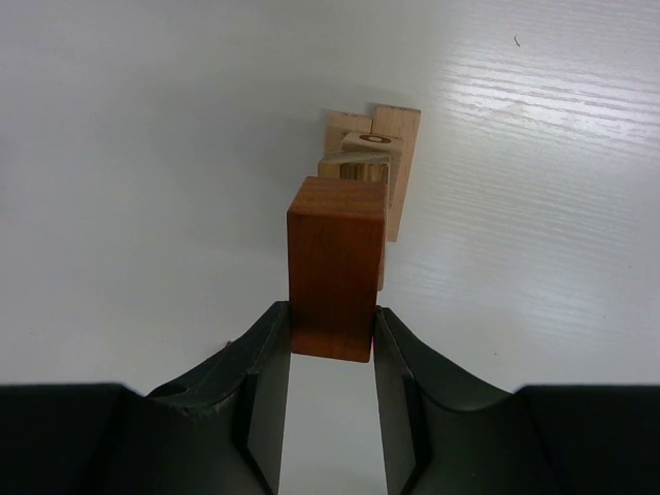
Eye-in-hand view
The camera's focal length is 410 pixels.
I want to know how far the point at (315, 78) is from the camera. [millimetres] 223 mm, roughly.
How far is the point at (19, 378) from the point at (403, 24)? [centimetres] My estimate is 44.1 cm.
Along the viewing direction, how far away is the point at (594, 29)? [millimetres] 193 mm or so.
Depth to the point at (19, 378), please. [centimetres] The point at (19, 378) sits about 37.6 cm away.
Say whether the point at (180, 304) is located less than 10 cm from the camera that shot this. no
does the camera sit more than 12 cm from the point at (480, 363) yes
